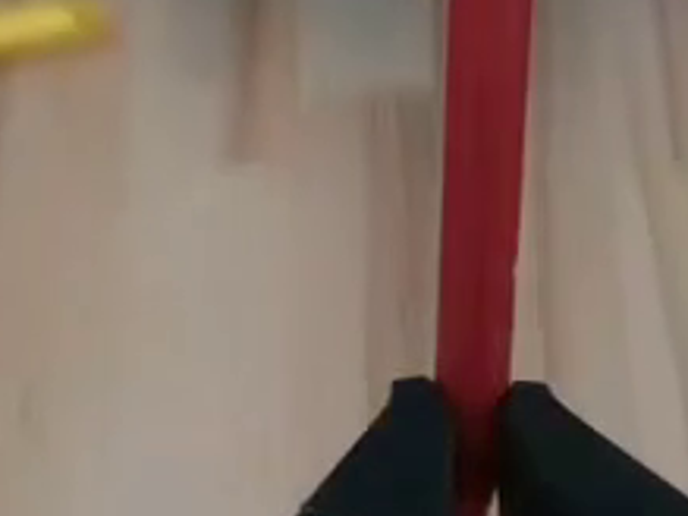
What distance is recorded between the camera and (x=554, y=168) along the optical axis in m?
0.297

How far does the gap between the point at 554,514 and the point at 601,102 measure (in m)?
0.242

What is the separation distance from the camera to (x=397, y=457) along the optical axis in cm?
8.5

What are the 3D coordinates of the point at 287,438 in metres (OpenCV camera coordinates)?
(-0.015, 0.048, 0.271)

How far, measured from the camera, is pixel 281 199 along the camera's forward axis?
300 mm

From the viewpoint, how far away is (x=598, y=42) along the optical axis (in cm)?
31.4

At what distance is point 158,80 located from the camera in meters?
0.321

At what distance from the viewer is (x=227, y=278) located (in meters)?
0.291

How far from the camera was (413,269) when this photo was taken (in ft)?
0.944

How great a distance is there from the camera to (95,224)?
0.302m

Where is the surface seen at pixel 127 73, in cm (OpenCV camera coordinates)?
(-6.8, -5.8, 32.2)

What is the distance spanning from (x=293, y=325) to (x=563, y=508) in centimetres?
20.7

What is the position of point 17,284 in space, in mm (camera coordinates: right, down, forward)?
(-93, 8, 296)

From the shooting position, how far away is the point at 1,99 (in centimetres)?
32.3

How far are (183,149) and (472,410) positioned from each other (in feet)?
0.730

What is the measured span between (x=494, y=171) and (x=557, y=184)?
20.6 centimetres

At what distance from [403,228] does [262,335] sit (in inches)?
1.99
